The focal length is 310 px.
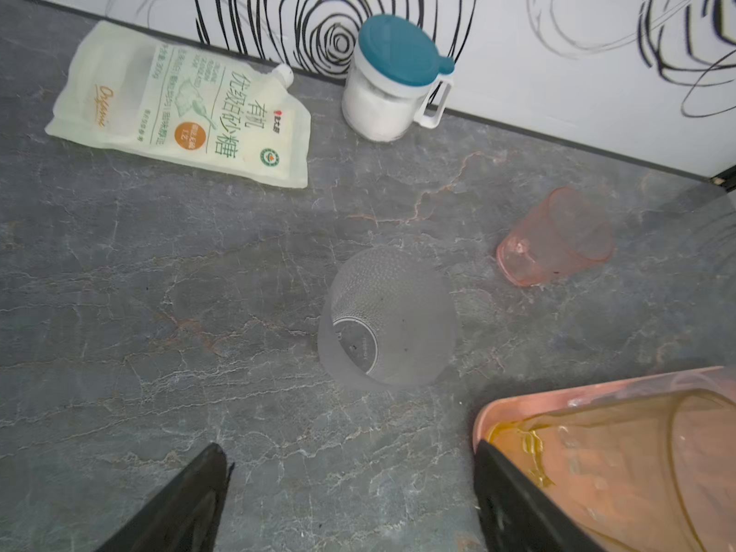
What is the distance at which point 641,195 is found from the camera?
501 mm

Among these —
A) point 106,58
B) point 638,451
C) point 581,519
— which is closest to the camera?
point 638,451

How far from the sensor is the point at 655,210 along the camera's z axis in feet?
1.630

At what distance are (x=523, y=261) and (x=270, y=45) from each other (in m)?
0.377

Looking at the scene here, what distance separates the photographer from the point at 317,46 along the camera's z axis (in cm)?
38.1

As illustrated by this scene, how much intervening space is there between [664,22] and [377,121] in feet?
1.225

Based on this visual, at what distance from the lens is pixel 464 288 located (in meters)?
0.322

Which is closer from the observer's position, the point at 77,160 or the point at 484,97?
the point at 77,160

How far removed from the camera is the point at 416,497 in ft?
0.761

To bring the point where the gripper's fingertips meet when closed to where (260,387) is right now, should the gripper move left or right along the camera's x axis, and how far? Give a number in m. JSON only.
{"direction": "left", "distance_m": 0.075}

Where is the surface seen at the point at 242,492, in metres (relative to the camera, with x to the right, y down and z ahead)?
(-0.083, 0.134, 0.197)

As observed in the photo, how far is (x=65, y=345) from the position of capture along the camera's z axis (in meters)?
0.194

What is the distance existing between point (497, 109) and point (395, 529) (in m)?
0.508

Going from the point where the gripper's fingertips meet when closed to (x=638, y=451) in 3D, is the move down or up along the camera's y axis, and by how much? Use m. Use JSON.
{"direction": "down", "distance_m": 0.024}

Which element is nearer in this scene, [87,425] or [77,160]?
[87,425]

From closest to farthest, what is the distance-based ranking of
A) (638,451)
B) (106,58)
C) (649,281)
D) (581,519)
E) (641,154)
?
(638,451)
(581,519)
(106,58)
(649,281)
(641,154)

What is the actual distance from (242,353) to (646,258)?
52.5cm

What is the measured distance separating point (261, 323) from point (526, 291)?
27.9cm

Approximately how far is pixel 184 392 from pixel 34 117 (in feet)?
0.822

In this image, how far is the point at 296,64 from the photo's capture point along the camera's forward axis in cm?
39.4

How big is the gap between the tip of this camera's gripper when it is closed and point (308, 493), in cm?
15.0

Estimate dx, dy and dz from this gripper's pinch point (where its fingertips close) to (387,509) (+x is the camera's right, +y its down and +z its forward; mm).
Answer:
(19, 106, 129)

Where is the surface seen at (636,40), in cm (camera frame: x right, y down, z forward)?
(33.4, -27.5, 41.0)

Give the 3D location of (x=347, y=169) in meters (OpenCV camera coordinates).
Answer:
(-0.023, -0.105, 0.330)

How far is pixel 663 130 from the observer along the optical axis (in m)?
0.532

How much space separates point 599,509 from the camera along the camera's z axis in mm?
166

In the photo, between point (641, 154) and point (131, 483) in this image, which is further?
point (641, 154)
